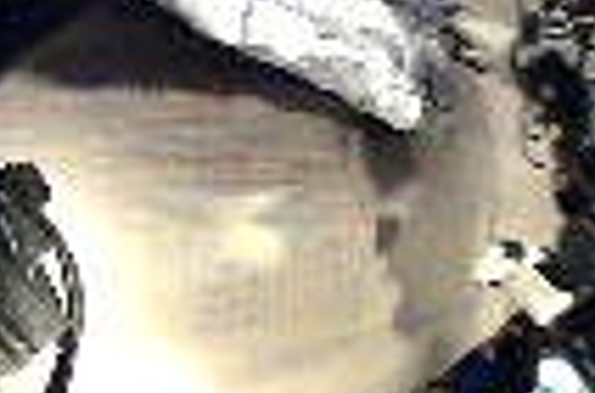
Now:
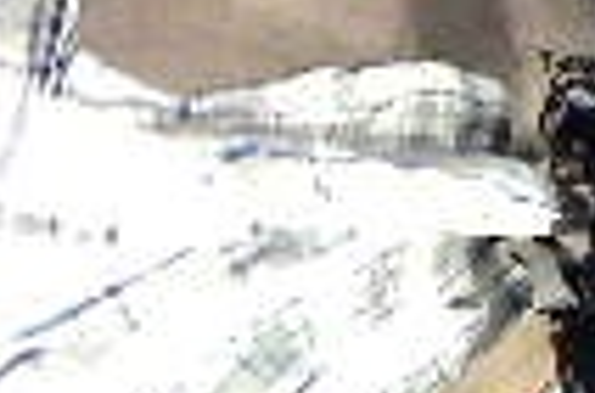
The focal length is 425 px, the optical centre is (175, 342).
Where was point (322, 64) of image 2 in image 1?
out of view
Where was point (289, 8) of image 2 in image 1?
out of view
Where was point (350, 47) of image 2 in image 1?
out of view
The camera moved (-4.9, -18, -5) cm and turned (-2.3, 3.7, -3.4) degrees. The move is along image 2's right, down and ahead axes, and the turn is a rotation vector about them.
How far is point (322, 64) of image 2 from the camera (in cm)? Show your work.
Match in image 1: out of view, so can't triangulate
Depth: about 14.6 cm
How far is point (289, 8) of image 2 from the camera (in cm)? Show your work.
Match in image 1: out of view, so can't triangulate
Depth: about 12.9 cm
